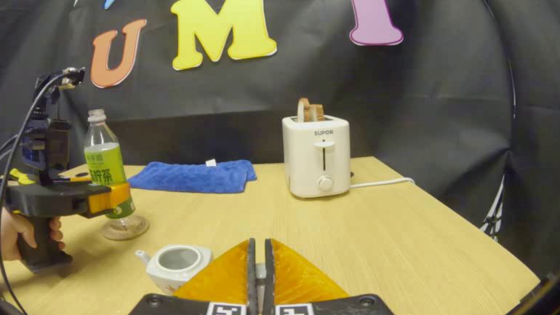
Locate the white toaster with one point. (316, 156)
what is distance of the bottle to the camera 26.8 cm.
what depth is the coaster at Roughly 33.3 cm.
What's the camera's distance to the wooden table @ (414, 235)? About 28.5 cm.
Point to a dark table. This photo doesn't show any dark table.
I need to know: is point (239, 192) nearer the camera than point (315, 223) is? No.
